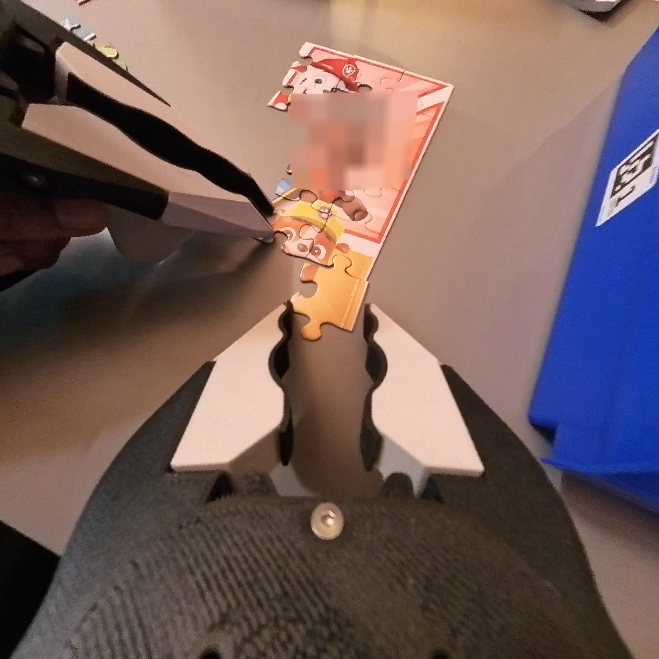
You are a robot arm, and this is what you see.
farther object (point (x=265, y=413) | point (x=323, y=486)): point (x=323, y=486)
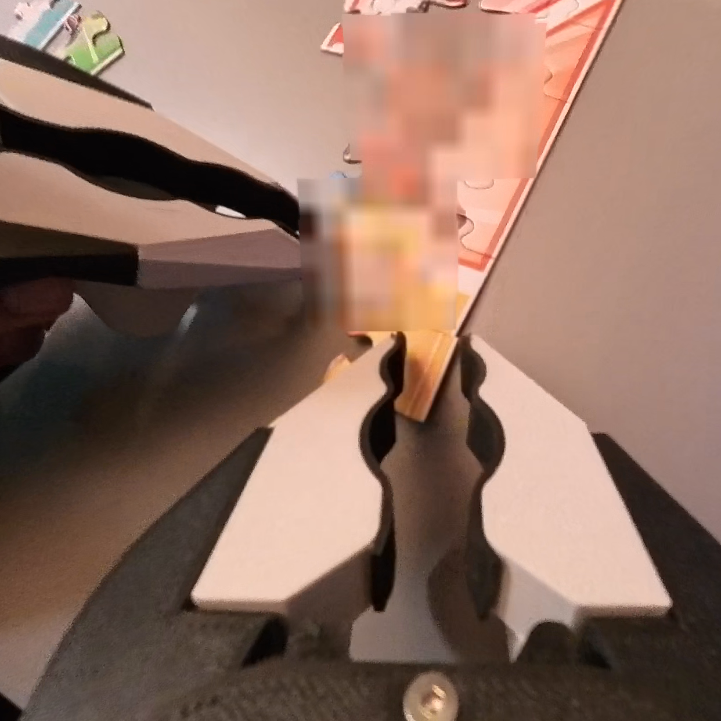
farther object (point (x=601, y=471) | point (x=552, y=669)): point (x=601, y=471)
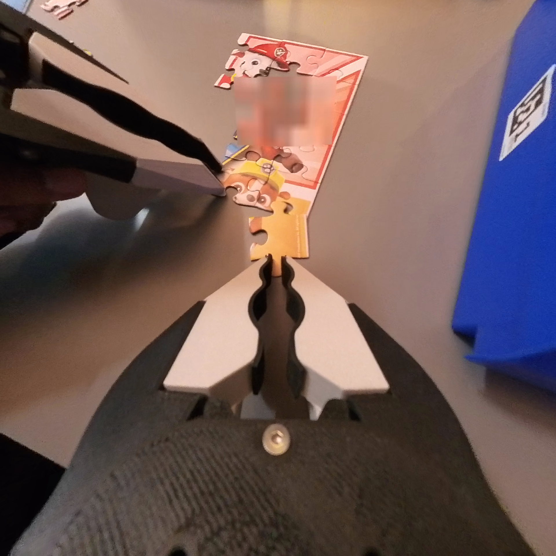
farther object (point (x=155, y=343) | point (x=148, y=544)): point (x=155, y=343)
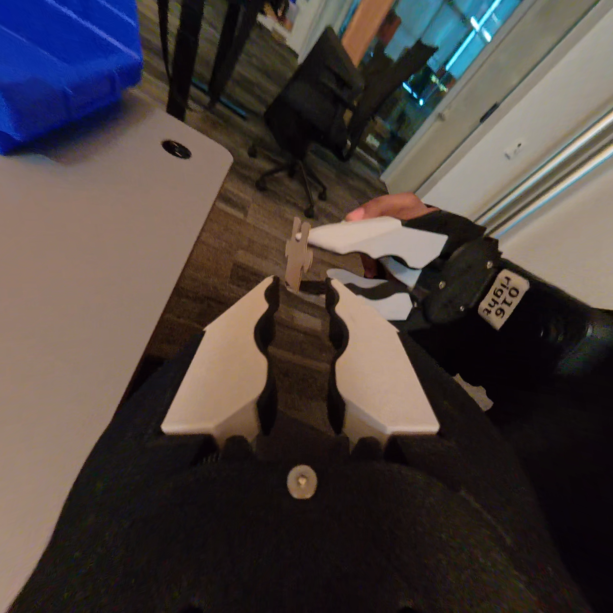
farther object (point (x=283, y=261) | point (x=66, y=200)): point (x=283, y=261)
